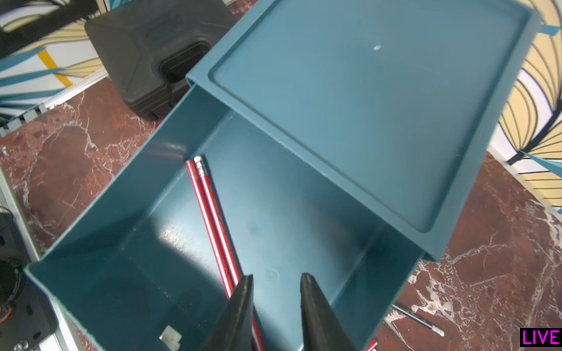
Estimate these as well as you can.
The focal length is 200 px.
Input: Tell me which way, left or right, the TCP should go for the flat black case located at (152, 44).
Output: left
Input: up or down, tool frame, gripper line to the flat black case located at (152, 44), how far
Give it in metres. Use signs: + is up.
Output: +0.119
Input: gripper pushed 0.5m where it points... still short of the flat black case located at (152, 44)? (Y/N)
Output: N
